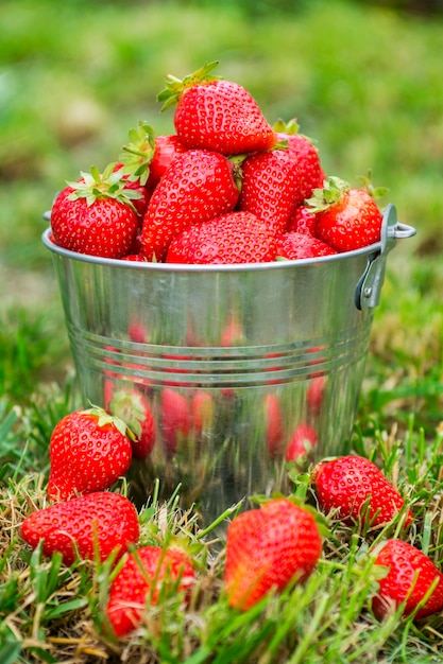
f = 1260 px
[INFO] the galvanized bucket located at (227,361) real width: 112 mm
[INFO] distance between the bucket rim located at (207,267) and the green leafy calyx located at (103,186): 62 mm
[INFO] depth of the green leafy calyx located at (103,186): 491 mm
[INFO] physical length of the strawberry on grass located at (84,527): 42 mm
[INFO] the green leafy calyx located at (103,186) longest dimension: 28 mm
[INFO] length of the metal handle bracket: 43 mm
